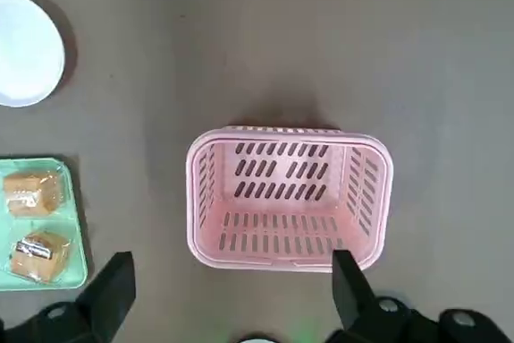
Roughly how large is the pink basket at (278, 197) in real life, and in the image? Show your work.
Actual size ~ 27.5 cm
Opposite edges: (187, 195), (388, 203)
Apparent size = sqrt((388 - 187)**2 + (203 - 195)**2) = 201 px
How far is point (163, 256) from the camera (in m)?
0.663
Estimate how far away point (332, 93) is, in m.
0.584
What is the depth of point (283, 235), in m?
0.562
